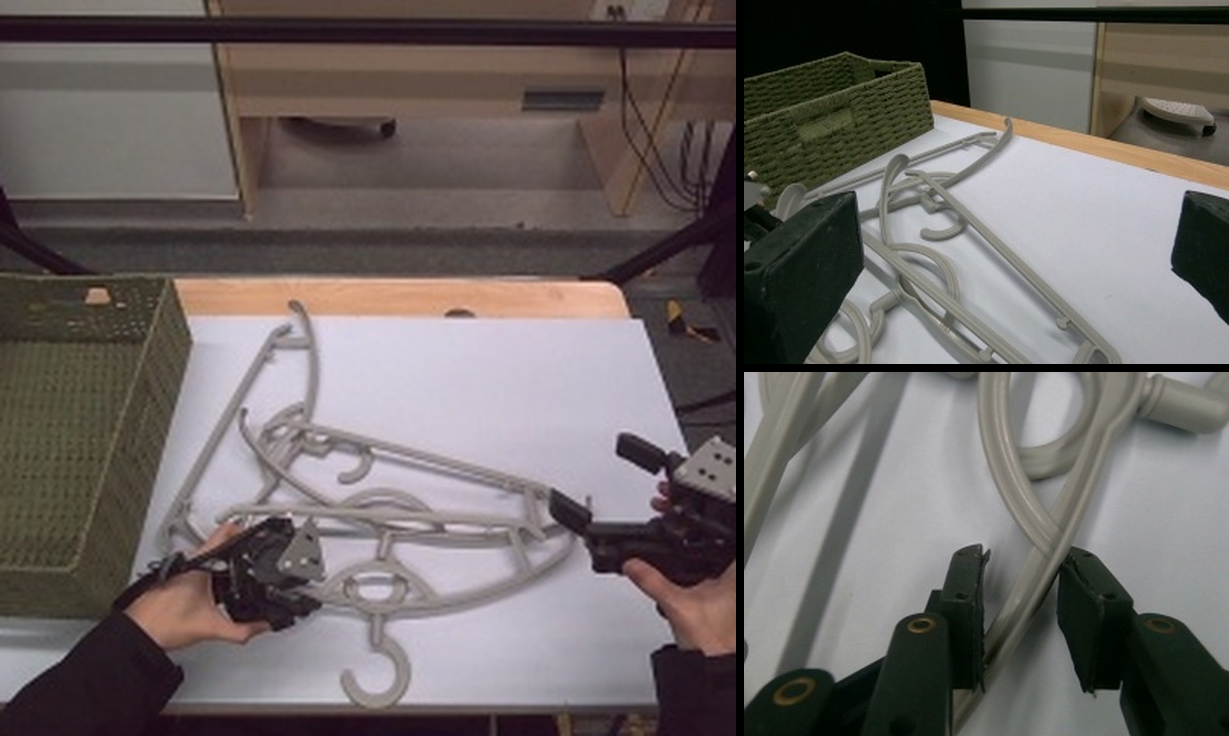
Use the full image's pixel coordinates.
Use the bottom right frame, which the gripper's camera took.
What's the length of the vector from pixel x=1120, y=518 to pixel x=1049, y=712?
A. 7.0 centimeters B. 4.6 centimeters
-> A
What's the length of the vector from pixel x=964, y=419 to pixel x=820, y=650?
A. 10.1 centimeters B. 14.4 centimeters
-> A
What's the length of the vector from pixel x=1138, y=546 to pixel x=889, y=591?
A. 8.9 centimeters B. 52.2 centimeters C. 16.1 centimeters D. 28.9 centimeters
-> A
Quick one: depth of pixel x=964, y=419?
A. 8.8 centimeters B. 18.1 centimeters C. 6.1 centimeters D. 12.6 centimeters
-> D
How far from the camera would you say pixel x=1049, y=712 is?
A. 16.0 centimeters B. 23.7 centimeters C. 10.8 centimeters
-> C
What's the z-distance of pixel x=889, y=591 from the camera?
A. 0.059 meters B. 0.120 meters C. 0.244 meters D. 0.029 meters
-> B
